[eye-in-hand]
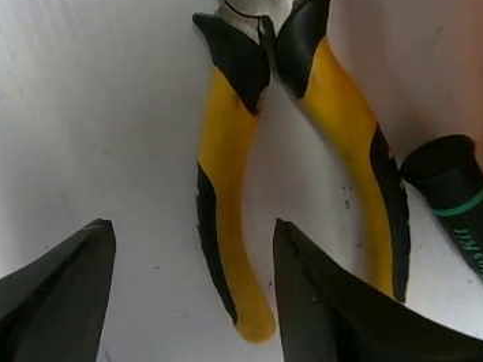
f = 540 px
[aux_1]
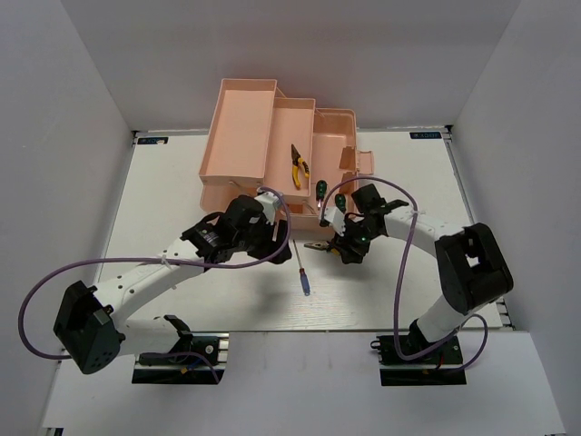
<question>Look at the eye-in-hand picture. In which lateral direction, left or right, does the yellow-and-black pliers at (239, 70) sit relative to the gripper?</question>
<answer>Right</answer>
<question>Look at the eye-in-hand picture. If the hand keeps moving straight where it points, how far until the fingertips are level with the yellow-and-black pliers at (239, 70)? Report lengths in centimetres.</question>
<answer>2.2 cm</answer>
